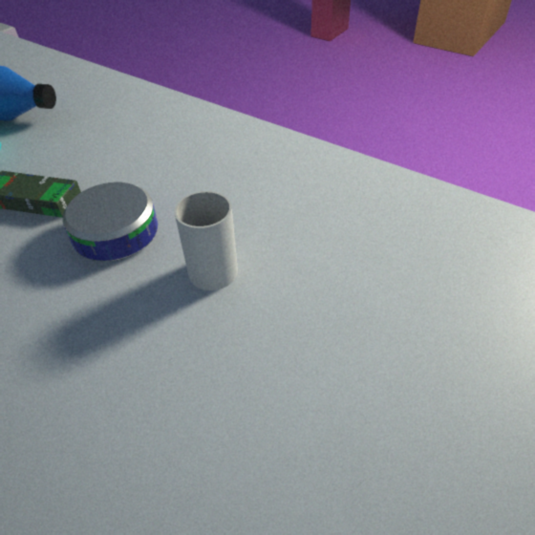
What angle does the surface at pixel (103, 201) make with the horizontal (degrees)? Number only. 0
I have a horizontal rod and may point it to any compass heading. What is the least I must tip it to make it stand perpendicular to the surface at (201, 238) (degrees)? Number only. 1
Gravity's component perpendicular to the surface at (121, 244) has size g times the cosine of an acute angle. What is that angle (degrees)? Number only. 90
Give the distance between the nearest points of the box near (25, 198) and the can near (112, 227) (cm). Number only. 2.4
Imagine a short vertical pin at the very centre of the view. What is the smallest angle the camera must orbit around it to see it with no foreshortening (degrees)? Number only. 47
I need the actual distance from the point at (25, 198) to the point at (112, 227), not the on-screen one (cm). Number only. 12.8
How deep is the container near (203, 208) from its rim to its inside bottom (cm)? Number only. 7.0
